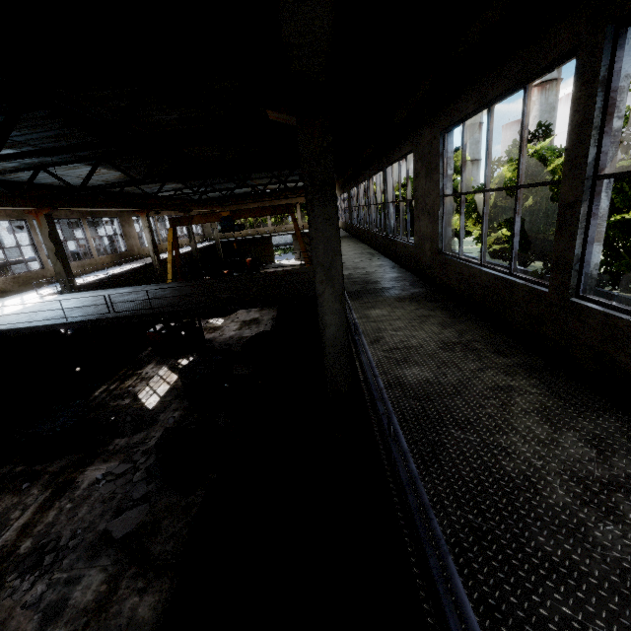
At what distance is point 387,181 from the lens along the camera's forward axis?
12.4 m

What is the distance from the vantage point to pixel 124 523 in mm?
7273

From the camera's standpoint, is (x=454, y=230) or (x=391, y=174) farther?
(x=454, y=230)

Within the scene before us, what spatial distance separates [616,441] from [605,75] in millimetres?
3454

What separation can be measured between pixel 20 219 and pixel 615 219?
82.1 ft

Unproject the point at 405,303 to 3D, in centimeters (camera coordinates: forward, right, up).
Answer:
(728, 208, 28)

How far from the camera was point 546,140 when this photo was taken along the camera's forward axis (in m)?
15.1

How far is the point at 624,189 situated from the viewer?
7957 millimetres

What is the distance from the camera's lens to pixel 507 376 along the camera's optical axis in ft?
13.1

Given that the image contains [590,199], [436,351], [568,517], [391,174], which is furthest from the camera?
[391,174]

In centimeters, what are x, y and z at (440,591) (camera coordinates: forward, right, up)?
(155, 61, -135)

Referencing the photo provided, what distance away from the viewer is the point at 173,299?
10.5 meters

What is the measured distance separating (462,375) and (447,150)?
526 centimetres

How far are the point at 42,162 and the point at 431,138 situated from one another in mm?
15876

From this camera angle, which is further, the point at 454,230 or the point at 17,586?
the point at 454,230

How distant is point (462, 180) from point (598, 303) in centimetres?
377

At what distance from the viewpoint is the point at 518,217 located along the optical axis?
4.67 meters

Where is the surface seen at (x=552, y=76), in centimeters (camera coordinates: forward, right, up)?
(6831, 5134, 5177)

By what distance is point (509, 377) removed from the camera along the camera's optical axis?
3.96 m

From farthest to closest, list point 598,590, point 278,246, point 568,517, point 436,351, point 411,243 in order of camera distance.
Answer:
point 278,246
point 411,243
point 436,351
point 568,517
point 598,590

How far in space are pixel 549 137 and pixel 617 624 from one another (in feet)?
64.5

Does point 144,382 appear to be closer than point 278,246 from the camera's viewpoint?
Yes

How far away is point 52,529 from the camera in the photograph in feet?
24.0
